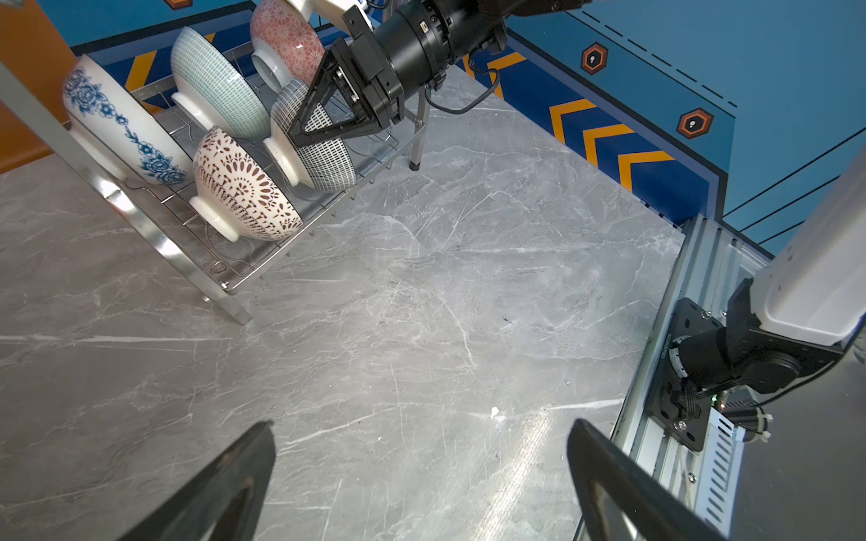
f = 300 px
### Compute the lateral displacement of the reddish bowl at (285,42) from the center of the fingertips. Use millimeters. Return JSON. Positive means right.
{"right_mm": -152}

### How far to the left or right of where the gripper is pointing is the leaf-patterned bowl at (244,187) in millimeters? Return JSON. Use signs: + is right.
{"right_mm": -152}

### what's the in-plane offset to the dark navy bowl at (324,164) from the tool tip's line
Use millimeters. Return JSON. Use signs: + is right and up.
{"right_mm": -97, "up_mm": 37}

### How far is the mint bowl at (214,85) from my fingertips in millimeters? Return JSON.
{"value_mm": 367}

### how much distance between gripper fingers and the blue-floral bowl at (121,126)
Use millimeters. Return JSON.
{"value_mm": 335}

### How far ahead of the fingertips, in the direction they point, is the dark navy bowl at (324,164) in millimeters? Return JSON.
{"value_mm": 244}

